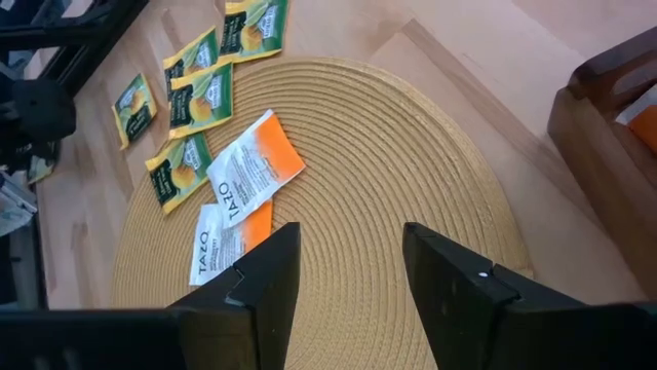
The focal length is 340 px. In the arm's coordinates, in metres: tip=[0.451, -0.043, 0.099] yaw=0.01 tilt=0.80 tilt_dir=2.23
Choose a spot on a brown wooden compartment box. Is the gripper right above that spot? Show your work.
Brown wooden compartment box: pixel (610, 159)
Spot straight below the gripper: (438, 252)
Offset right in the picture ≈ 0.077 m
Offset up in the picture ≈ 0.030 m
Picture right, in the arm's axes = (cos(yaw), sin(yaw)) = (cos(0.01), sin(0.01)) = (1.000, 0.010)
Picture up, in the arm's axes = (-sin(yaw), cos(yaw)) = (-0.010, 1.000)
Move = offset right × picture right + offset up × picture up = 0.077 × (1.000, 0.010) + 0.030 × (-0.010, 1.000) = (0.077, 0.031) m
Target = tip + move = (0.451, -0.043) + (0.077, 0.031) = (0.528, -0.012) m
Length of the move = √(0.077² + 0.031²) = 0.083 m
Lined up (within 0.02 m)? 0.083 ≥ 0.02, so no
